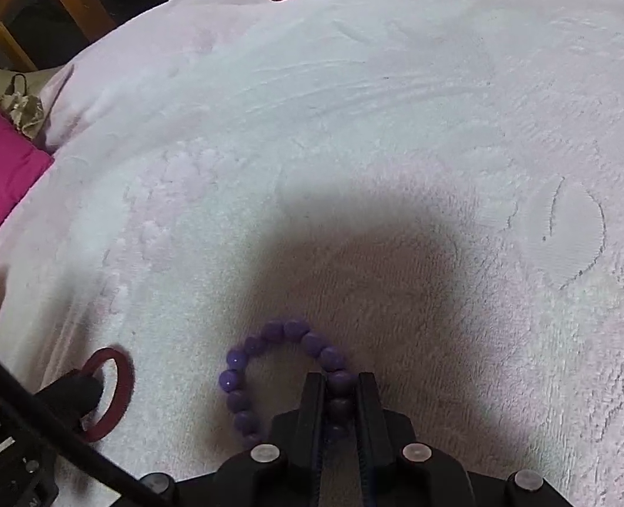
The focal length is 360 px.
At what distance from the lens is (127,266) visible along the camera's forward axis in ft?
0.67

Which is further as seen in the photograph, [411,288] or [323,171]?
[323,171]

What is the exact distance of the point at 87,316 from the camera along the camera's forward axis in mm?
197

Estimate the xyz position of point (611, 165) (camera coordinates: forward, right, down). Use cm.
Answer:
(12.8, 14.4, -4.8)

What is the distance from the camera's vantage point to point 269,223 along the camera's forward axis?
0.568ft

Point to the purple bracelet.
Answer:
(236, 363)

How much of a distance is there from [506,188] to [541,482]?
121 millimetres

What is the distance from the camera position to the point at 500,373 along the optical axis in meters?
0.10

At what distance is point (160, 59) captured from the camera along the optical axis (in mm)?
430

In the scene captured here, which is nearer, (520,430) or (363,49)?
(520,430)

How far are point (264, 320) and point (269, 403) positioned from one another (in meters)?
0.04

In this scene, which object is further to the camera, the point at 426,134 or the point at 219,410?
the point at 426,134

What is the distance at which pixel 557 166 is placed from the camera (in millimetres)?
138

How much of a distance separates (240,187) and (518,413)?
171mm

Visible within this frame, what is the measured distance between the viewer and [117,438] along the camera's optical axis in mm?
141

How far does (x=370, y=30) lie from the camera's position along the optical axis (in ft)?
0.89

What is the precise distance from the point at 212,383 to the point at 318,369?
0.05m

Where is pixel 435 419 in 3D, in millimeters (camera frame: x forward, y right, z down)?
(103, 39, 53)
